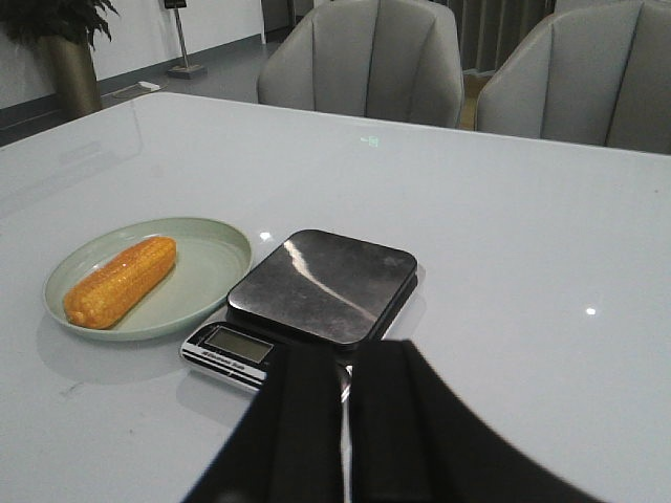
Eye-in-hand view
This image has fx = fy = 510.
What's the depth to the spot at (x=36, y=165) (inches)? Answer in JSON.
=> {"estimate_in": 32.8}
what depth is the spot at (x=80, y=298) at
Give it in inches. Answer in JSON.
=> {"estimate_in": 17.6}
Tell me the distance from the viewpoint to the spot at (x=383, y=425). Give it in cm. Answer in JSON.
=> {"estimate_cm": 8.4}
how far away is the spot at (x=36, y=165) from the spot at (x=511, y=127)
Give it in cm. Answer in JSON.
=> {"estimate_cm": 87.7}
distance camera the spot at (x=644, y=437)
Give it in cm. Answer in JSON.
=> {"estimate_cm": 35.6}
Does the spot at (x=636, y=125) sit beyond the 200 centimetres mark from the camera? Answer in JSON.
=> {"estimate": false}
